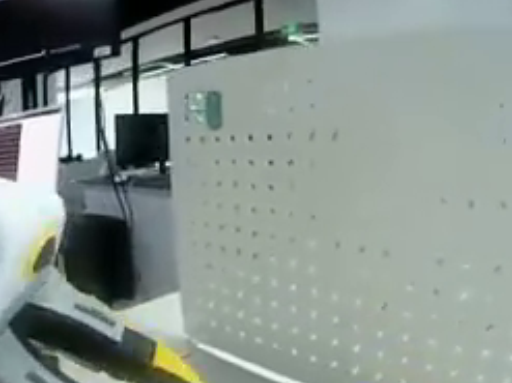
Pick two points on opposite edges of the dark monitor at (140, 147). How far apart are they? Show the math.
True size ≈ 36.8 cm
Edges: (140, 114), (140, 166)
Size in the image = 166 − 114 = 52 px
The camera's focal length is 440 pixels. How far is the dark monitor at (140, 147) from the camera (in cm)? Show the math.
Depth = focal length × true size ÷ size in the image = 440 × 36.8 ÷ 52 = 311.4 cm
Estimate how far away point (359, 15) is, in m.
2.73
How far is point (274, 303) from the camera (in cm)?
47.2
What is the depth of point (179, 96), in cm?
52.9
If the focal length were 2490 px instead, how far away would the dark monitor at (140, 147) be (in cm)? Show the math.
Depth = focal length × true size ÷ size in the image = 2490 × 36.8 ÷ 52 = 1762.2 cm
